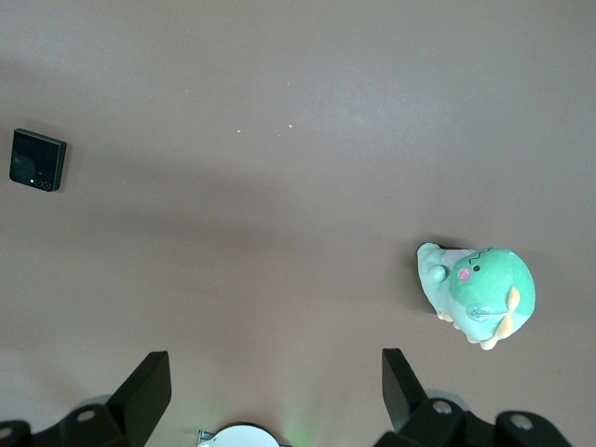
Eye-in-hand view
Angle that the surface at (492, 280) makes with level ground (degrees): 39°
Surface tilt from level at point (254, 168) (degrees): 0°
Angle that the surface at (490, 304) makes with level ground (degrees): 24°
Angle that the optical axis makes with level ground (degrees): 76°
